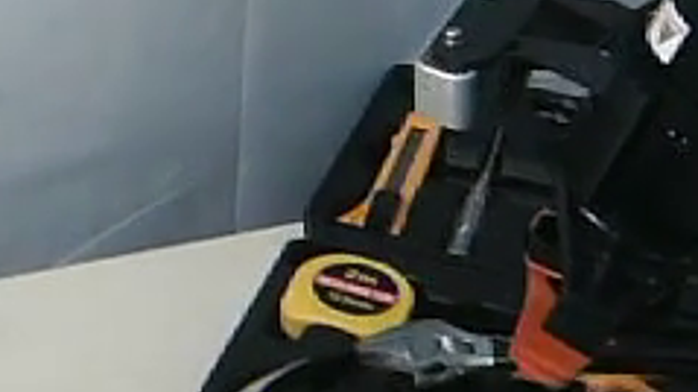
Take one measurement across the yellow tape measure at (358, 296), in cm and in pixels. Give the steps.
Actual span ≈ 6.2 cm
Edges: (284, 296), (413, 296)
Span in pixels = 413 - 284 = 129 px
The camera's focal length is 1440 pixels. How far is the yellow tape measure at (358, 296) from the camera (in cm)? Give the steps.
Distance = focal length · actual span / span in pixels = 1440 · 6.2 / 129 = 69.2 cm
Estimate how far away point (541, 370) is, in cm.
62.4
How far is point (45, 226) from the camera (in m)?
0.890
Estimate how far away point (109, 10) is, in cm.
82.3
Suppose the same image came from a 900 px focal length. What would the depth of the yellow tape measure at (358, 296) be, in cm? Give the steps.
Distance = focal length · actual span / span in pixels = 900 · 6.2 / 129 = 43.3 cm
